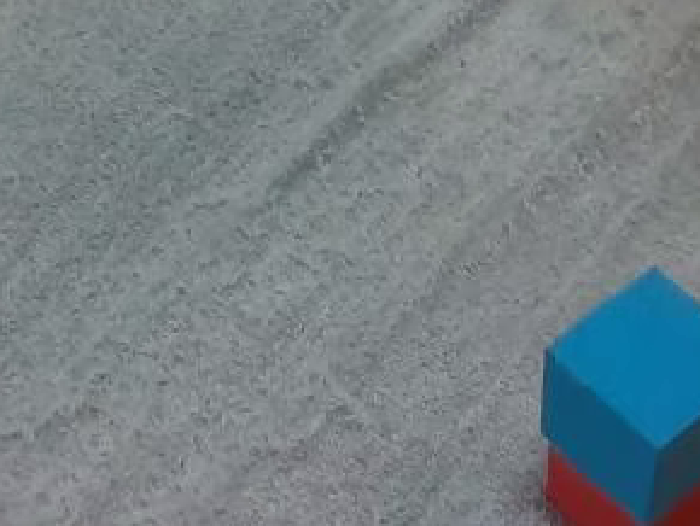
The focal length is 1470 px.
the spot at (18, 493) depth (from camera) (centimeters) = 44.0
range the spot at (404, 324) to the blue cube @ (650, 392) (centimeters) = 12.6
distant one of the blue cube @ (650, 392), the spot at (247, 507) = spot at (247, 507)
the spot at (220, 100) depth (centimeters) = 53.3
the spot at (655, 170) depth value (centimeters) = 50.0
